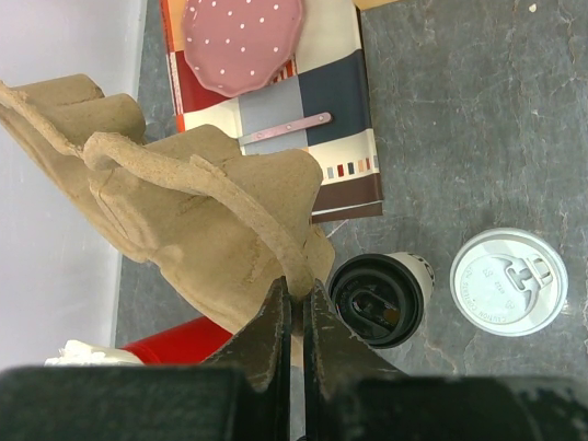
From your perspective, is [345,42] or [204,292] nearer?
[204,292]

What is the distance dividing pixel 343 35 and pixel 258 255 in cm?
39.5

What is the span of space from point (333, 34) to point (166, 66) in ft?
0.938

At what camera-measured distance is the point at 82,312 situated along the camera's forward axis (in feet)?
2.471

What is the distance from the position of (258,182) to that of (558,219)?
1.229ft

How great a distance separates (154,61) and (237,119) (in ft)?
0.637

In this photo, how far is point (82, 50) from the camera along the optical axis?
0.651 m

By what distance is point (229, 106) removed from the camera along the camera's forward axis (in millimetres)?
604

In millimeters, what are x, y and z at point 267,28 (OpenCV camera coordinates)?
(-33, -244, 553)

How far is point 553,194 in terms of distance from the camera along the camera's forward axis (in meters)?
0.407

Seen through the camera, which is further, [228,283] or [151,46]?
[151,46]

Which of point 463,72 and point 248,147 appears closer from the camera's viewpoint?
point 463,72

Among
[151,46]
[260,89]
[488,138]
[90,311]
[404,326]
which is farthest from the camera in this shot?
[90,311]

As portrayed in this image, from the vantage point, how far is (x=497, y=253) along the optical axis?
0.342 meters

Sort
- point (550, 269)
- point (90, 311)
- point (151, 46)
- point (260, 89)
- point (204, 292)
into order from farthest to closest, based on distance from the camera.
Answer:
1. point (90, 311)
2. point (151, 46)
3. point (260, 89)
4. point (550, 269)
5. point (204, 292)

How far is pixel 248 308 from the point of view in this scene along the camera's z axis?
18.7cm

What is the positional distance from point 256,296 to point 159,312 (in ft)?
1.900

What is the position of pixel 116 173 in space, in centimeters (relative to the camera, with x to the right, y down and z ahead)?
(-6.8, -1.8, 16.7)

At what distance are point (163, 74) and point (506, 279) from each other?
0.567 m

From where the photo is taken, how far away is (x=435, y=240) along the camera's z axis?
46.9 centimetres

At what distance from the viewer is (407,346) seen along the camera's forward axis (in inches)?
19.45

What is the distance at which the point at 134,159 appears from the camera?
134mm

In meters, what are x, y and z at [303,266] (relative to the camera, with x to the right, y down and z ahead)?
(0.003, 0.014, 0.128)
